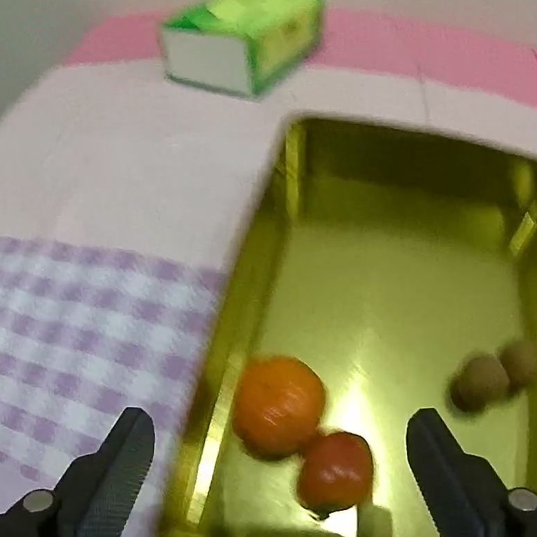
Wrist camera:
[request] How far into the scene is the small red tomato near column 338, row 468, counting from the camera (cm)? Leave out the unit.
[reply] 15.1
[request] Does the orange fruit near column 280, row 396 have a width larger than 1 cm? (yes/no)
[reply] Yes
[request] Not the pixel distance, the real one: how far is the small red tomato near column 338, row 468 from the orange fruit near column 280, row 396 (cm)? Leave out the unit.
[reply] 3.6
[request] Say the depth of the orange fruit near column 280, row 396. I need it in cm. Leave out the unit.
[reply] 16.2
